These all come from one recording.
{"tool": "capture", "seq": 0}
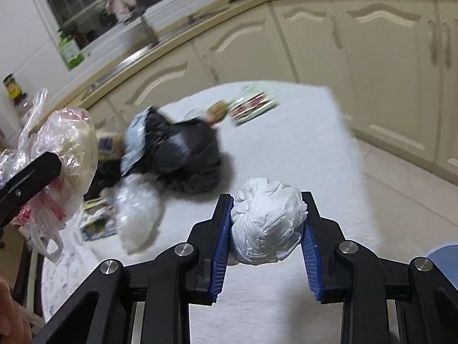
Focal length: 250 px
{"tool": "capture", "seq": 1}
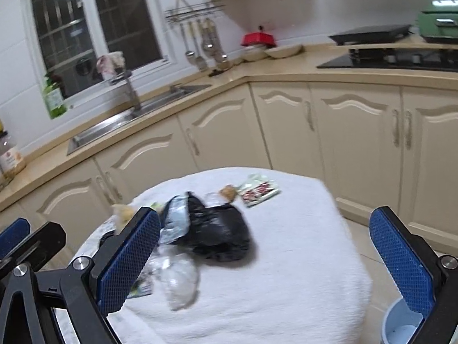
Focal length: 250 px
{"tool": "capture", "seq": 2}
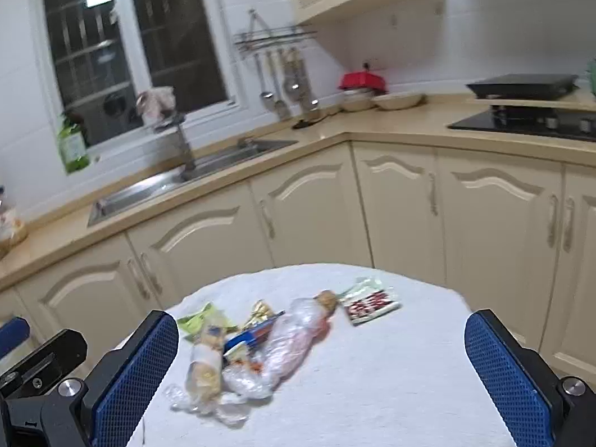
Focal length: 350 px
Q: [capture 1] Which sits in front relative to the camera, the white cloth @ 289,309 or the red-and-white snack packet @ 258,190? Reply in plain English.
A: Comparing the white cloth @ 289,309 and the red-and-white snack packet @ 258,190, the smaller distance from the camera belongs to the white cloth.
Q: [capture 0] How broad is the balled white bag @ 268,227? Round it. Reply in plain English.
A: To grasp the balled white bag @ 268,227, the gripper must open about 3 cm.
